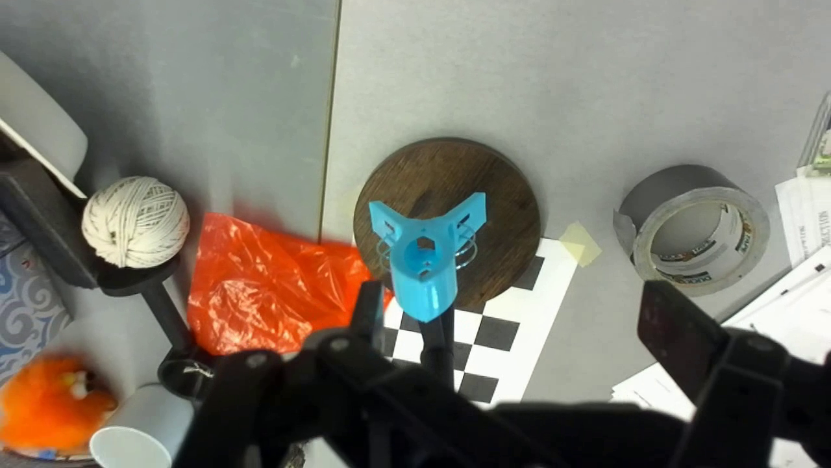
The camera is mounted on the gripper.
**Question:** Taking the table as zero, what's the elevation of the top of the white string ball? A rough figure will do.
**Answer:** approximately 7 cm

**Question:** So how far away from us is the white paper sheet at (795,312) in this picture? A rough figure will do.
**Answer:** approximately 45 cm

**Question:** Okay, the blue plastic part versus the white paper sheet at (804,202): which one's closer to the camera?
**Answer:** the blue plastic part

